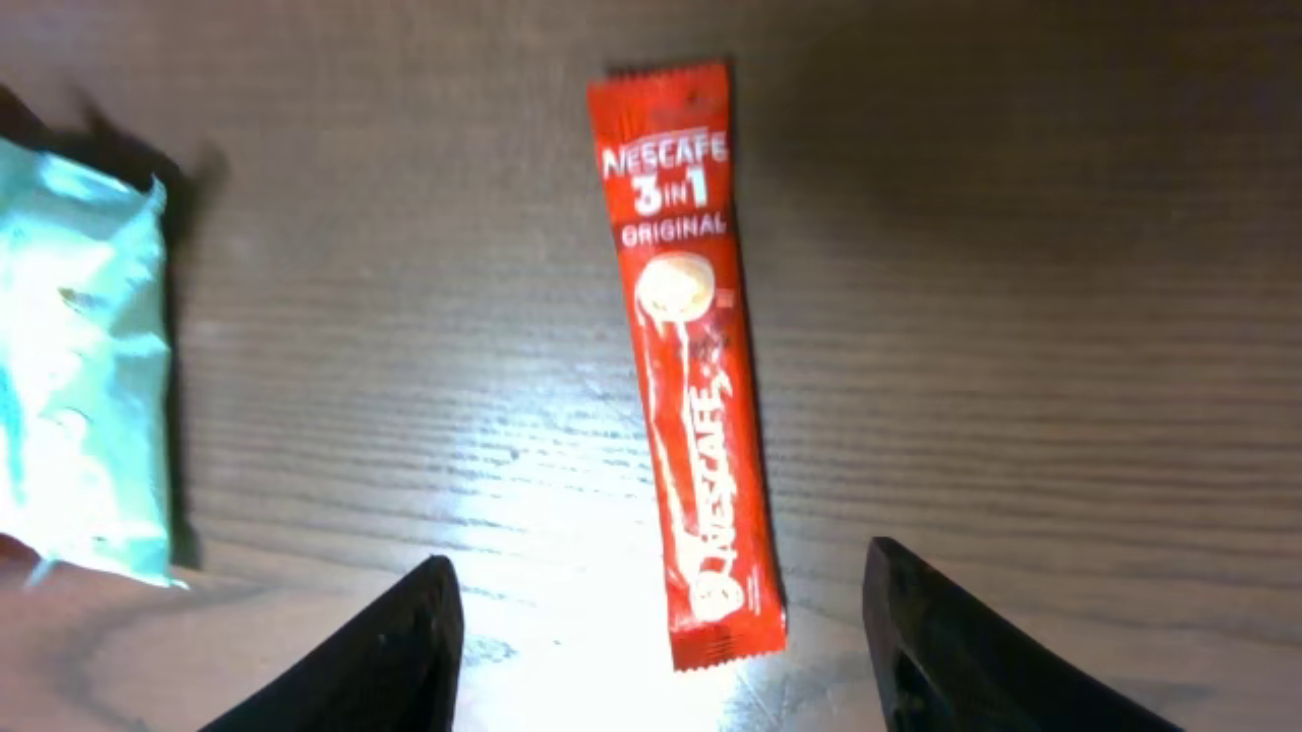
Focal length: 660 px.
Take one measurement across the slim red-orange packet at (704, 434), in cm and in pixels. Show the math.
Real size ≈ 15.5 cm
Opposite edges: (656, 74), (734, 656)
Size in pixels = sqrt((734 - 656)^2 + (656 - 74)^2) = 587 px
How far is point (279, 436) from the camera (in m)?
0.20
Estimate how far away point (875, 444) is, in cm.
17.4
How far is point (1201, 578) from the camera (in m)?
0.17
